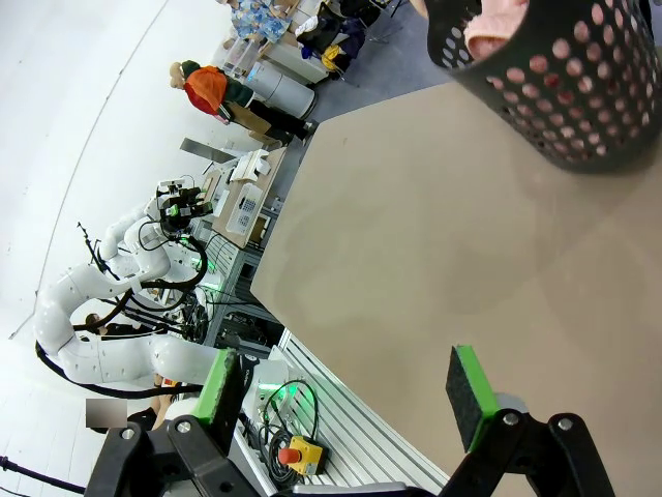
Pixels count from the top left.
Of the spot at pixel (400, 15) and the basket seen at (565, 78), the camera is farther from the spot at pixel (400, 15).
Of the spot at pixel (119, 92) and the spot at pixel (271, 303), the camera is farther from the spot at pixel (119, 92).
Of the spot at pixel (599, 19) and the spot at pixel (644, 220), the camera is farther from the spot at pixel (644, 220).
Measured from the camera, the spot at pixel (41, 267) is 9.0 ft away.
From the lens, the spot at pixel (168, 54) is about 9.9 ft away.
